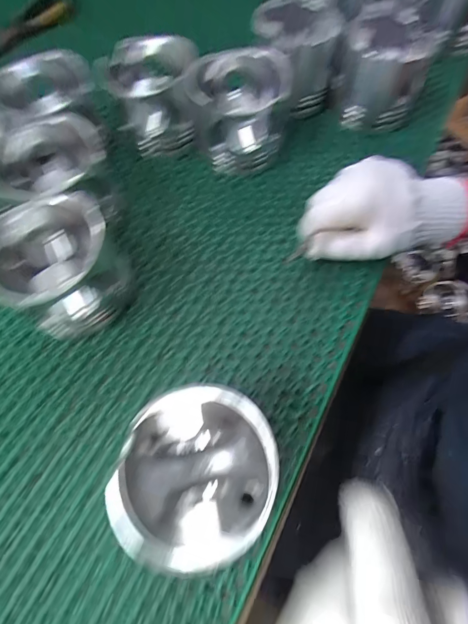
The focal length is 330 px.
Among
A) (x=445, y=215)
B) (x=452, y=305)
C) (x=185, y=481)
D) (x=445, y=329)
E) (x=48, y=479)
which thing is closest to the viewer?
(x=185, y=481)

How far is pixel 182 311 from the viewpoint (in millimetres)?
296

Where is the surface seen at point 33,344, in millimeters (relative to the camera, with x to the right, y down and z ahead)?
(-172, 27, 286)

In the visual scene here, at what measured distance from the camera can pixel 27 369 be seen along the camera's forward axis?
0.911ft

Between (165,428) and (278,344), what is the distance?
12.7cm

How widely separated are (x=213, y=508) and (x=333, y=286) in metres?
0.205

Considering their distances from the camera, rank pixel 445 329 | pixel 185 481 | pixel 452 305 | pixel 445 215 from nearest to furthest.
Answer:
pixel 185 481, pixel 445 215, pixel 445 329, pixel 452 305

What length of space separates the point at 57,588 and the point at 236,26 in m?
0.490

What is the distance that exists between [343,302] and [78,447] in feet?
0.811

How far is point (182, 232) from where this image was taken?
1.077 ft

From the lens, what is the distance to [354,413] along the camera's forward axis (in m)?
0.435

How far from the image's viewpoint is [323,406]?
0.267 m

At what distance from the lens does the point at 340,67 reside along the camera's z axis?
0.341 meters

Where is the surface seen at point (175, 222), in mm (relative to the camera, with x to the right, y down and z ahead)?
(-58, -89, 333)

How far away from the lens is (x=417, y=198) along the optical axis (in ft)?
0.880

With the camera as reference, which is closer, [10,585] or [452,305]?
[10,585]

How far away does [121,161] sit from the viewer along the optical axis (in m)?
0.357

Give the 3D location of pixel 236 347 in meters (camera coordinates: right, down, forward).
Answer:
(0.002, 0.030, 0.285)

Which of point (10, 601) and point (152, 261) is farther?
point (152, 261)

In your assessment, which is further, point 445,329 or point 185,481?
point 445,329

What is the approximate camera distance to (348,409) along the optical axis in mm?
436

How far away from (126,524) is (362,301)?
0.794 feet

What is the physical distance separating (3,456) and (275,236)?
0.291 meters
